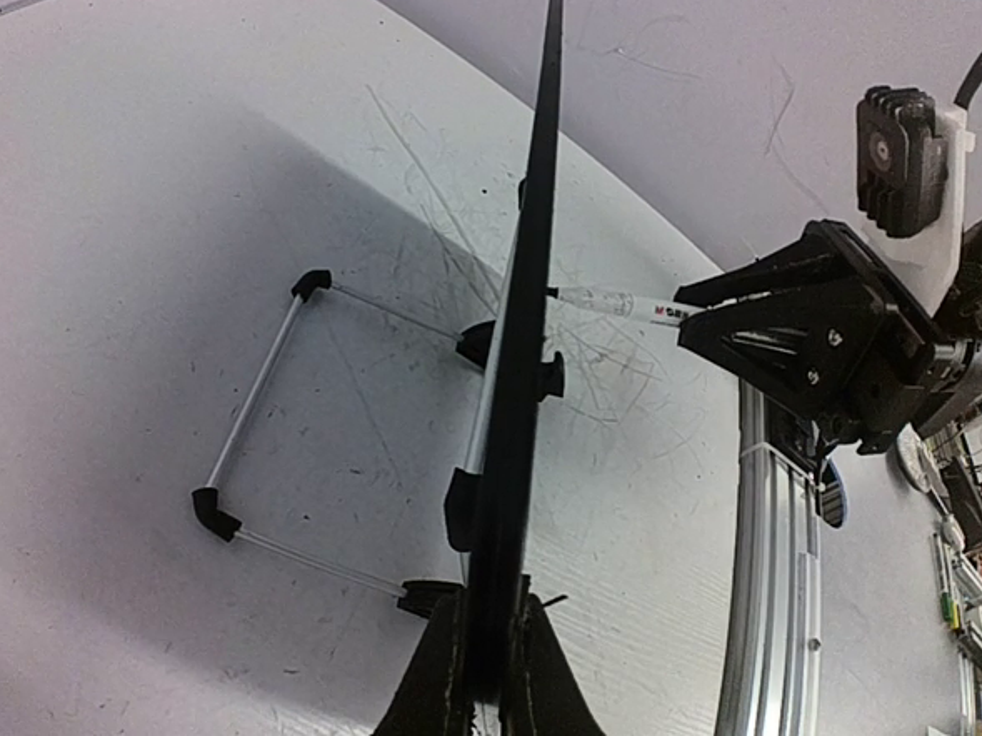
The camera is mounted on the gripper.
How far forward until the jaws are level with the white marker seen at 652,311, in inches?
~5.3 inches

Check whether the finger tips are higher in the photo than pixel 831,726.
yes

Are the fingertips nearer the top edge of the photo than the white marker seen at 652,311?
no

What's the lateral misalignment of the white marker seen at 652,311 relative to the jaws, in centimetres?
right by 6.2 centimetres

